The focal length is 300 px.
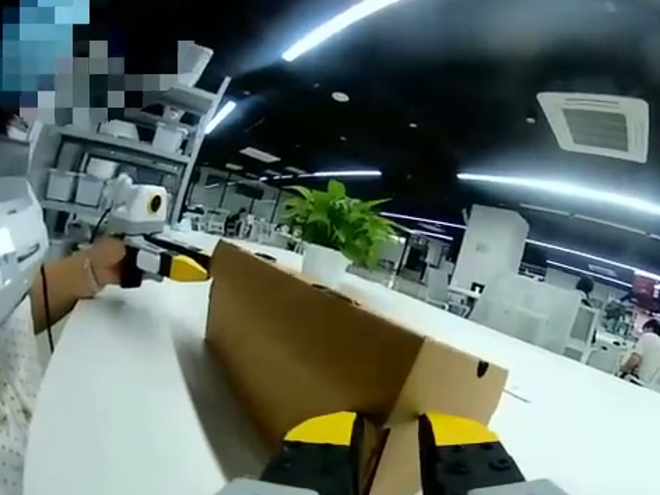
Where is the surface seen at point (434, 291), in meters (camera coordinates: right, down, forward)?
(1.236, 0.517, 3.310)

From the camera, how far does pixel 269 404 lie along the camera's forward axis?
171 millimetres

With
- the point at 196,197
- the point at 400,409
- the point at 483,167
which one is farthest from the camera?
the point at 196,197

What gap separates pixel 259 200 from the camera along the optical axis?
19.292 feet

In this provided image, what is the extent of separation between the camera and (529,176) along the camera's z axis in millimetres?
3272

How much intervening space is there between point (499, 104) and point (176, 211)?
303.0cm

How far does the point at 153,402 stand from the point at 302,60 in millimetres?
3361

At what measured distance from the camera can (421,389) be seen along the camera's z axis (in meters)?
0.101

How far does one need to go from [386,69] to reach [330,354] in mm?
3035

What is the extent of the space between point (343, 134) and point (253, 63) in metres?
1.895

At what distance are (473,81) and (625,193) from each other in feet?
7.861

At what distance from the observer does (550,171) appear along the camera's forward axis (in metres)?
2.830

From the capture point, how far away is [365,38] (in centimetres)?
213.3

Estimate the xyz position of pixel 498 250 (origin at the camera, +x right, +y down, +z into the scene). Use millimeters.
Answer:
(3263, 7, 5062)

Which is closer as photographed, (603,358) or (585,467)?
(585,467)

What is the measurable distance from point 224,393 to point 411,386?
20.5 cm

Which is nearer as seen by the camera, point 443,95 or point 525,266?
point 443,95

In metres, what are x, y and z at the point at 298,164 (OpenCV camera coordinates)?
(-0.698, -1.758, 6.032)

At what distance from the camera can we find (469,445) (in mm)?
67

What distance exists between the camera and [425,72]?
2308 mm

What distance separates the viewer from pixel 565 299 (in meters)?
0.884

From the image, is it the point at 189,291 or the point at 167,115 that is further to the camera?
the point at 167,115

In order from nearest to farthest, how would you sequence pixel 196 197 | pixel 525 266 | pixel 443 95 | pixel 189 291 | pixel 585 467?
pixel 585 467, pixel 189 291, pixel 443 95, pixel 525 266, pixel 196 197
